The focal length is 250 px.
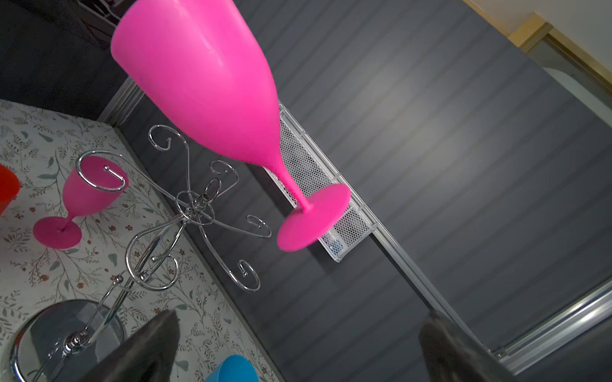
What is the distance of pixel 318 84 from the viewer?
681 millimetres

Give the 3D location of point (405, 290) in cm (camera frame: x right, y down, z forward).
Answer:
(24.5, 23.1, 63.6)

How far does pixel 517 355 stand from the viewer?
0.557 m

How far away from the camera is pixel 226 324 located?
0.669m

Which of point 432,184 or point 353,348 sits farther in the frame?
point 353,348

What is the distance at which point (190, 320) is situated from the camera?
595mm

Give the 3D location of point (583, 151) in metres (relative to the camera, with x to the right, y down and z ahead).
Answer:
(0.580, -0.078, 0.534)

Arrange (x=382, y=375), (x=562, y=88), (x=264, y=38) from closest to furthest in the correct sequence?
1. (x=562, y=88)
2. (x=382, y=375)
3. (x=264, y=38)

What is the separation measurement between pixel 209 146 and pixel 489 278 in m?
0.674

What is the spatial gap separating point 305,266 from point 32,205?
1.990ft

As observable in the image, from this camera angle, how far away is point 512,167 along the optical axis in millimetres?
566

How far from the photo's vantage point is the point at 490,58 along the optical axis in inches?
22.38

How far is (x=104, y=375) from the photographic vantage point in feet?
0.211

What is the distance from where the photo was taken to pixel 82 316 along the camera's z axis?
0.418 m

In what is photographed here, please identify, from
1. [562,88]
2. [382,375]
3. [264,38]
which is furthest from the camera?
[264,38]

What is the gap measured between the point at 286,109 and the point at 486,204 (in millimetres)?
541

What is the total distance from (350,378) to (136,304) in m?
0.551

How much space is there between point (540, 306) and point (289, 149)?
64.4 centimetres

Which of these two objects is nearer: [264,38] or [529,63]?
[529,63]

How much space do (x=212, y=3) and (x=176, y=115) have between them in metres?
0.065

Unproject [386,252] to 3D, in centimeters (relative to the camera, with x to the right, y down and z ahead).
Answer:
(20.2, 14.7, 64.5)

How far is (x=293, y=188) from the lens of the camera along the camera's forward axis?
0.209 metres

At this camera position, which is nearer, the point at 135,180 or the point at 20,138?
the point at 20,138
